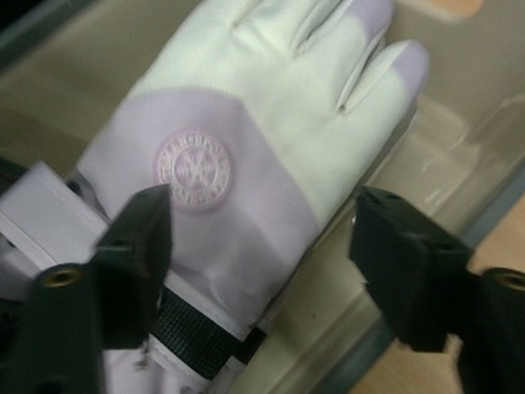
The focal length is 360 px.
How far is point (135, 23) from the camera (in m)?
0.195
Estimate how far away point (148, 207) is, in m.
0.085
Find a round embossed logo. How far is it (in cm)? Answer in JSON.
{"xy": [194, 168], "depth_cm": 13.1}
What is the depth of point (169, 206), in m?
0.093
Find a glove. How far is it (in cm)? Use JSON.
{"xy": [250, 123], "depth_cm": 13.9}
